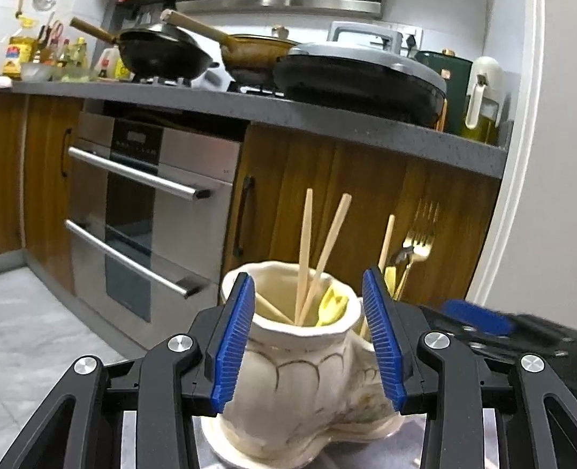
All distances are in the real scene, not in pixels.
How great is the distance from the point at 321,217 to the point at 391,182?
0.416 feet

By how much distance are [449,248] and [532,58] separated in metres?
0.305

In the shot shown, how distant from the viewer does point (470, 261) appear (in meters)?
0.457

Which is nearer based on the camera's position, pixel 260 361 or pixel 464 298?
pixel 260 361

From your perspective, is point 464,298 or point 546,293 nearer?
point 546,293

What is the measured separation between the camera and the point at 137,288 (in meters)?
0.772

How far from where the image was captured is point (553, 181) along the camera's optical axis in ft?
0.963

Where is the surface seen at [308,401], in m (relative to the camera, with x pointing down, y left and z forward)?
(0.098, -0.010, 0.176)

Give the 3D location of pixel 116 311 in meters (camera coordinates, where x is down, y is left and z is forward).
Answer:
(0.233, 0.497, 0.845)

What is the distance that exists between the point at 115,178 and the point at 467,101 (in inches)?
30.49

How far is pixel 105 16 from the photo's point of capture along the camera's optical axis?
1269 mm

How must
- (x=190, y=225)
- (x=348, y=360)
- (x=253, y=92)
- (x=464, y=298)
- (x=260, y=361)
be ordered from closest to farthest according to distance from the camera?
(x=260, y=361)
(x=348, y=360)
(x=464, y=298)
(x=190, y=225)
(x=253, y=92)

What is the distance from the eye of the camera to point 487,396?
0.215 feet

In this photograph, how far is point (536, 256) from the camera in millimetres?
319

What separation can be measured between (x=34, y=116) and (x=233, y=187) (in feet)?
3.141

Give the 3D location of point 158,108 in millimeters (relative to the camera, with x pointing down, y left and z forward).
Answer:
(-320, 346, 772)

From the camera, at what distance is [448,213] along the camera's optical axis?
45.7cm

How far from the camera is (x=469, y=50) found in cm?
81.1

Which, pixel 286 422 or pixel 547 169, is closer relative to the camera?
pixel 286 422

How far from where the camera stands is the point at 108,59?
4.108ft

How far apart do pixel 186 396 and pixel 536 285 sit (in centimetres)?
41.7

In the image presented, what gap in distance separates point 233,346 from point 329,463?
0.712ft

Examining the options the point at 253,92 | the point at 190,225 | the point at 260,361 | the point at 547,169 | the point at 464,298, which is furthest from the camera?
the point at 253,92
